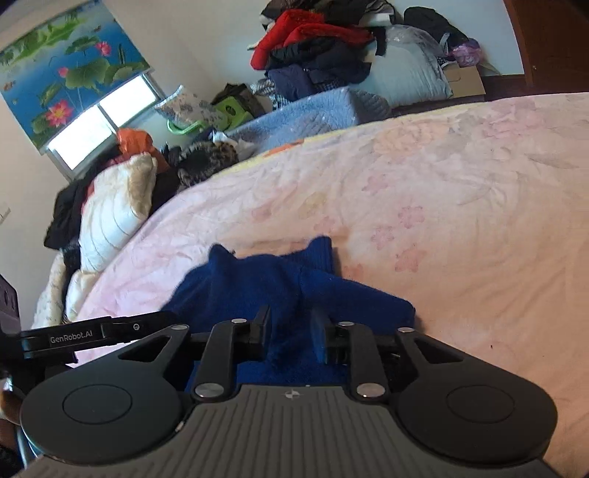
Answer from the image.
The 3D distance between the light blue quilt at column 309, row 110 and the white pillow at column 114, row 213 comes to fifty-two centimetres.
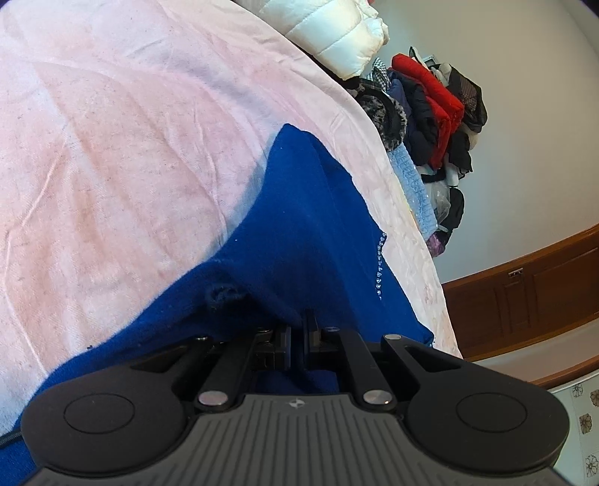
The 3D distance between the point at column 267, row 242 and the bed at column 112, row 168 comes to eight centimetres.
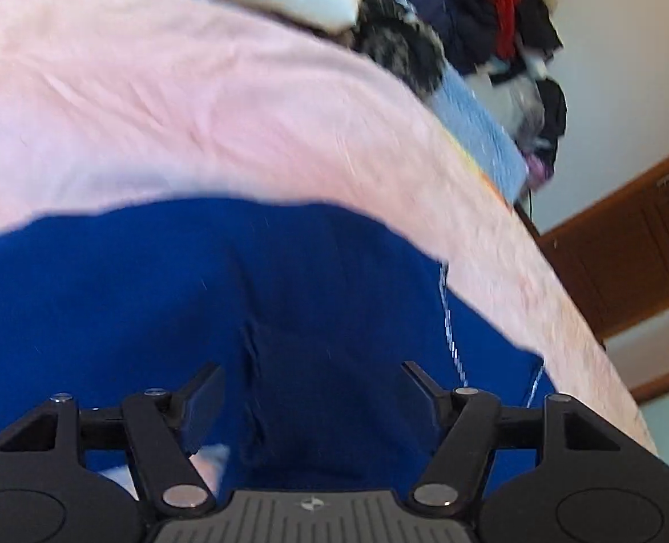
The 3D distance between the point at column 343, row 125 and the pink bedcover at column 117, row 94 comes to twenty centimetres.
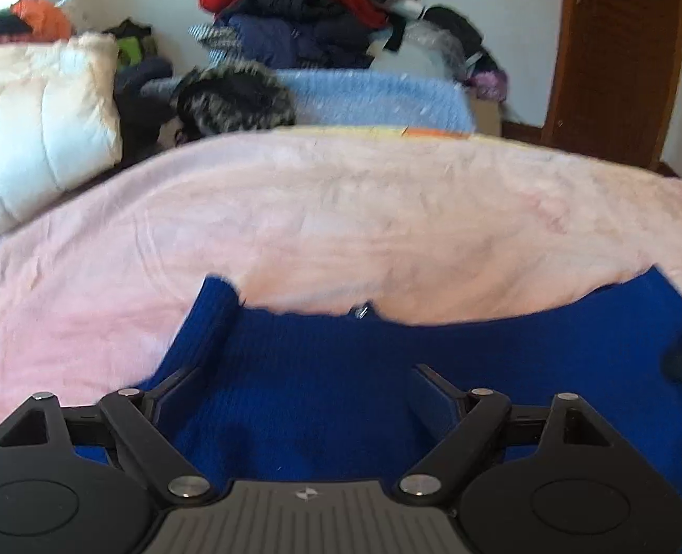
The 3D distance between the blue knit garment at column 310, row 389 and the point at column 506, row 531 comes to twelve centimetres.
